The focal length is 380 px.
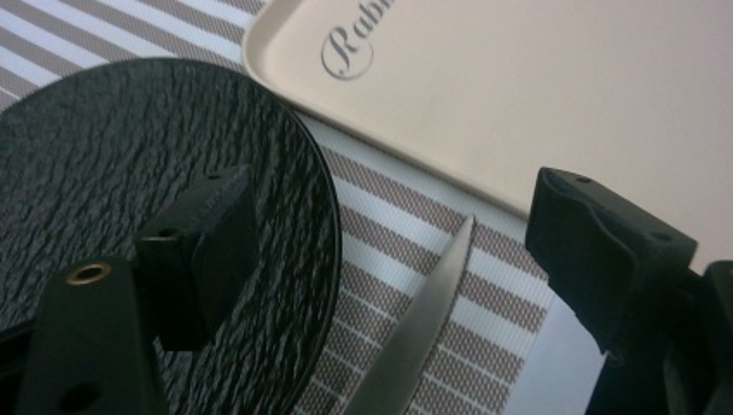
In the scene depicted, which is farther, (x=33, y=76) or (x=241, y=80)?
(x=33, y=76)

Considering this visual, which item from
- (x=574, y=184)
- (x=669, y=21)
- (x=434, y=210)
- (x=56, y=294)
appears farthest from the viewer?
(x=669, y=21)

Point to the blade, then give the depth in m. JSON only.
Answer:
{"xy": [419, 332], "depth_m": 0.157}

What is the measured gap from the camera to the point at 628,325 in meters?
0.073

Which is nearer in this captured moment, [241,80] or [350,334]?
[350,334]

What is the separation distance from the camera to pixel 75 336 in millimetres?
54

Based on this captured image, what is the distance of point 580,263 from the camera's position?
85 millimetres

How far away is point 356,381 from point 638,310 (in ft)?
0.377

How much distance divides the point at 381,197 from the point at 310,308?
6.3cm

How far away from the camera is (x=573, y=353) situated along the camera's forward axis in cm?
15.0

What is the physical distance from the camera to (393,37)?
0.211 m

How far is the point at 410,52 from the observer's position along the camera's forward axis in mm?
206

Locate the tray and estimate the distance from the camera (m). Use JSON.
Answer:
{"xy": [554, 95], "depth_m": 0.189}

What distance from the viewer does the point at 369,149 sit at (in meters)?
0.192

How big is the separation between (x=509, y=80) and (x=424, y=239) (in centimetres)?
9.6

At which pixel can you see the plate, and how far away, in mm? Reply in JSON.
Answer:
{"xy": [165, 173], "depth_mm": 187}

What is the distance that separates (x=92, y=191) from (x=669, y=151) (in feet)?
0.918

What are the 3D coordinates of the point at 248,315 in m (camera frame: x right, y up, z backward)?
(-0.050, -0.046, -0.159)

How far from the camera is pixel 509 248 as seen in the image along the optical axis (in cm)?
16.9

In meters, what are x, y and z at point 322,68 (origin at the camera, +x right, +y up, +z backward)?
(-0.025, 0.077, -0.207)
